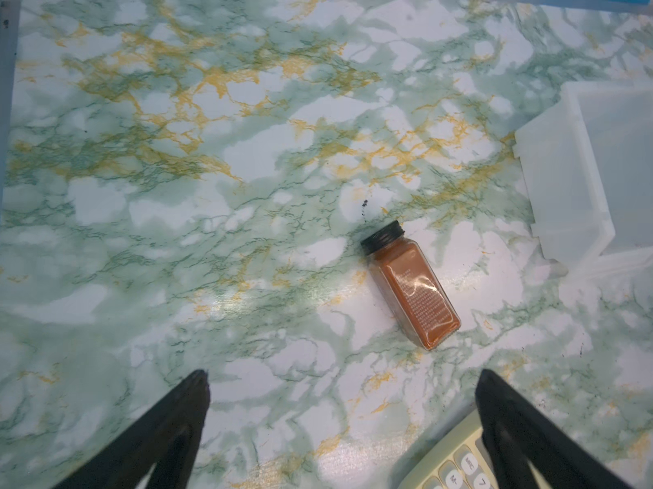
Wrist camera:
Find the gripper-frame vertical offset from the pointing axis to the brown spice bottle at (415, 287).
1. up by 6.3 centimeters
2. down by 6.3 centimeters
2

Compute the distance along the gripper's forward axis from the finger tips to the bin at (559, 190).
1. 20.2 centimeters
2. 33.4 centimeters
1

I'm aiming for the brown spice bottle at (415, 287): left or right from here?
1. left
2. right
2

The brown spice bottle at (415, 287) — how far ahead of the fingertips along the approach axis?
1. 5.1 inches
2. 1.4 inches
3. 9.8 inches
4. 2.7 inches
1

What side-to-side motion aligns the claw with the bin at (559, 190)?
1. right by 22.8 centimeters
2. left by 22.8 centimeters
1

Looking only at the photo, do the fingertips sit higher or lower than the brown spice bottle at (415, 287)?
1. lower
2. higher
1

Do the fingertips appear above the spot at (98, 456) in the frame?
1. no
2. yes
2

